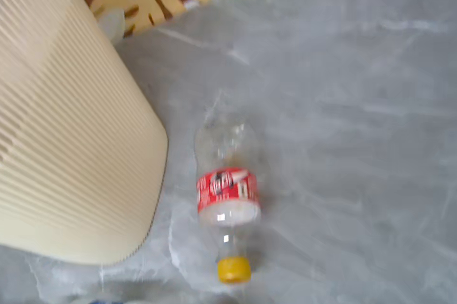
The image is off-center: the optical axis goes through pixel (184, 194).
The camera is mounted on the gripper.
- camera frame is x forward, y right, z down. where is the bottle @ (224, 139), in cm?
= (38.1, 4.4, -6.5)
